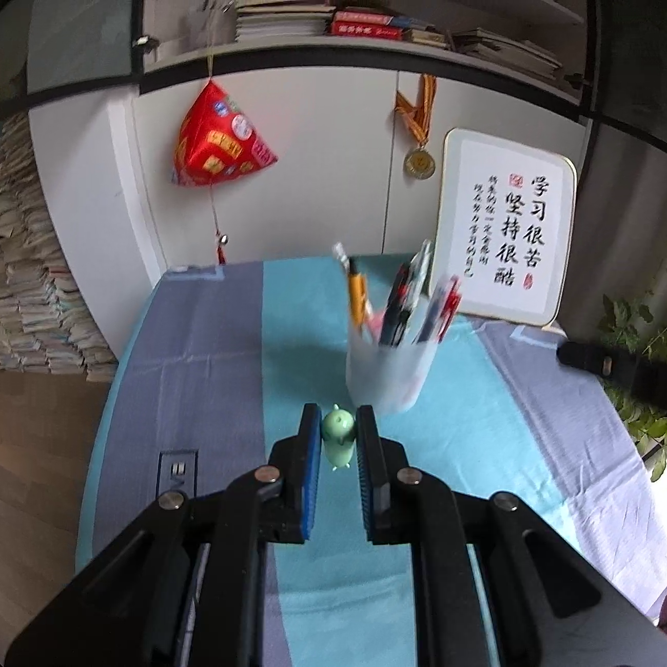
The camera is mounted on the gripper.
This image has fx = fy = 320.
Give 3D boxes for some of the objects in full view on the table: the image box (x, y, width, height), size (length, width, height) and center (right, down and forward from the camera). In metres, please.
white pen holder: [346, 323, 93, 92], [0.065, 0.020, 0.088], [0.042, 0.041, 0.253] m

